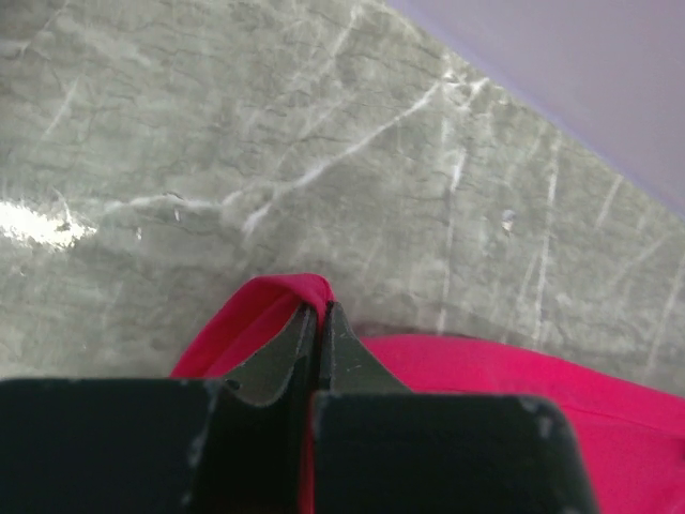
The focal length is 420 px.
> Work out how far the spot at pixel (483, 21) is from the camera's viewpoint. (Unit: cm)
25.4
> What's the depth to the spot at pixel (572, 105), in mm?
306
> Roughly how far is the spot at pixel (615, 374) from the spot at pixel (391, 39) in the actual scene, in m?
0.347
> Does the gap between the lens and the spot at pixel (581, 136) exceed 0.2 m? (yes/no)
yes
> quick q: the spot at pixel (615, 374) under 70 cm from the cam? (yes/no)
yes
